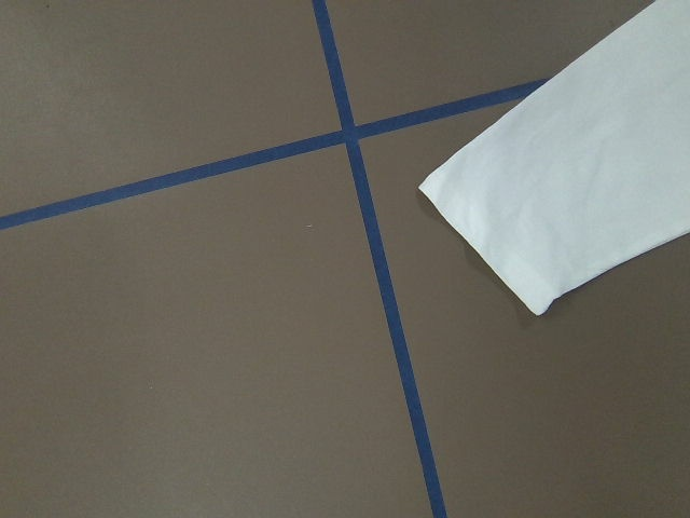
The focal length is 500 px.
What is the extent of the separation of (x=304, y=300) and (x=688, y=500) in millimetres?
313

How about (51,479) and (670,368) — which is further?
(51,479)

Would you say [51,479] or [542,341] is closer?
[542,341]

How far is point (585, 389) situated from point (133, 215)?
0.364m

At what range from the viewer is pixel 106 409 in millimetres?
390

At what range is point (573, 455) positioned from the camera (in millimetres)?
364

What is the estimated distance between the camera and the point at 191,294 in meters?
0.386

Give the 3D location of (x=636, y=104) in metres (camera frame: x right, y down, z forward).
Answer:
(0.211, -0.114, 0.362)

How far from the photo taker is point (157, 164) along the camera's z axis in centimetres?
38.9

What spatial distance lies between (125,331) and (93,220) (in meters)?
0.091

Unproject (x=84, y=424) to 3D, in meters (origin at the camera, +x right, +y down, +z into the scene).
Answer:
(-0.204, 0.127, 0.391)

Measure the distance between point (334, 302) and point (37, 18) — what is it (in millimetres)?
327

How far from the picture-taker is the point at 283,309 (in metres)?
0.381

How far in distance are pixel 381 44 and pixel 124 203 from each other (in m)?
0.231

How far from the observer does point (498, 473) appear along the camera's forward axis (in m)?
0.368

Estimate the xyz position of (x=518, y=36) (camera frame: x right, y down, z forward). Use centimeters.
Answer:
(12.7, -16.7, 37.0)

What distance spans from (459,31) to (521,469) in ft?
1.071

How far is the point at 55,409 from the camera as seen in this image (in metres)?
0.393

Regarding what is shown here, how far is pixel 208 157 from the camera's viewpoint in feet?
1.265

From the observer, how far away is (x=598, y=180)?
0.363 meters
